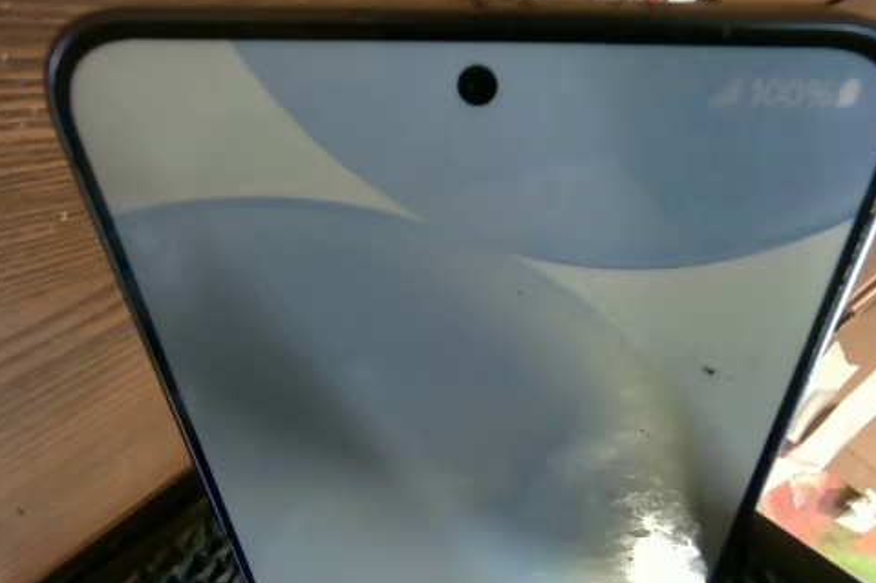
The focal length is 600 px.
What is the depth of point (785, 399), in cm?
7.0
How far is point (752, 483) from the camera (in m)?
0.079
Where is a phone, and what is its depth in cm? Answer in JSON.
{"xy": [485, 227], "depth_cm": 6.0}
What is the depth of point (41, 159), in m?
0.142
